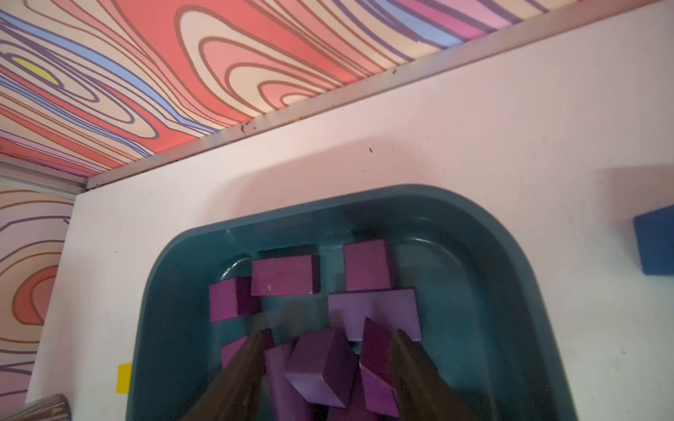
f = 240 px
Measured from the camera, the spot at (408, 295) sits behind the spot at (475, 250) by 2.3 centimeters.
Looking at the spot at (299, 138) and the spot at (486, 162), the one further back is the spot at (299, 138).
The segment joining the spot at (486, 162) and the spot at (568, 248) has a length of 6.7 centimeters.
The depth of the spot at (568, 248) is 13.9 centimeters.
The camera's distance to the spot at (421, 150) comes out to 18.9 centimeters.
